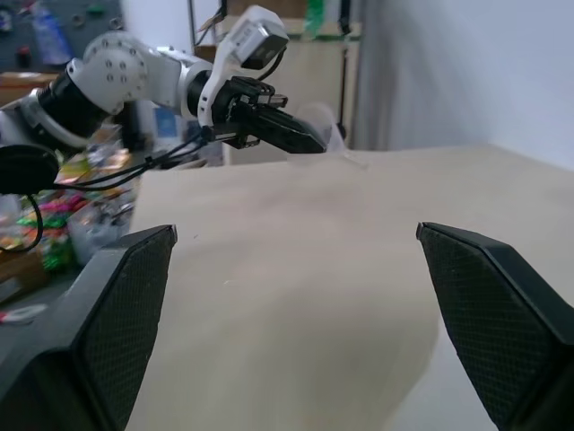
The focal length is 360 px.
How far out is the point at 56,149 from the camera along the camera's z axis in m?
0.367

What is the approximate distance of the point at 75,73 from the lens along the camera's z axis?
34.7 cm

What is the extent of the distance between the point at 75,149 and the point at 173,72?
13.4 cm

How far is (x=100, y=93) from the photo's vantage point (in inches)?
13.99

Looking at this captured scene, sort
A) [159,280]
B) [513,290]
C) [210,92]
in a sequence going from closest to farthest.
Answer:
[513,290]
[159,280]
[210,92]

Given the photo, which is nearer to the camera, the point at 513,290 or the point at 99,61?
the point at 513,290

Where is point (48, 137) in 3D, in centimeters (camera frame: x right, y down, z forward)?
(-23.6, -7.9, 35.8)

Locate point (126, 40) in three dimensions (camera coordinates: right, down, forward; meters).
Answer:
(-0.153, -0.172, 0.346)

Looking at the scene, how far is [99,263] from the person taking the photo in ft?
0.234

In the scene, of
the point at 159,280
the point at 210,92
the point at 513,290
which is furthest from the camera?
the point at 210,92

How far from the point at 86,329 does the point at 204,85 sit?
342mm

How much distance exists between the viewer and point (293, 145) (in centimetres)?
35.0

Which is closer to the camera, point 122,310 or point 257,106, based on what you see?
point 122,310

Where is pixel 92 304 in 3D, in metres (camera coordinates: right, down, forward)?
(-0.032, 0.015, 0.061)

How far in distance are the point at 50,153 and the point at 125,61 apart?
12.1cm

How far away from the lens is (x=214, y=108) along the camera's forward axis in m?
0.346

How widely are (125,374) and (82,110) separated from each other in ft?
1.205

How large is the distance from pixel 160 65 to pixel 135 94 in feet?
0.132

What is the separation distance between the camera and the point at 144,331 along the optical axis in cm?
7.7

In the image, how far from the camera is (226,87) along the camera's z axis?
341 millimetres

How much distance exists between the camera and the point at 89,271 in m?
0.069

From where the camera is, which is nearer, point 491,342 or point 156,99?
point 491,342
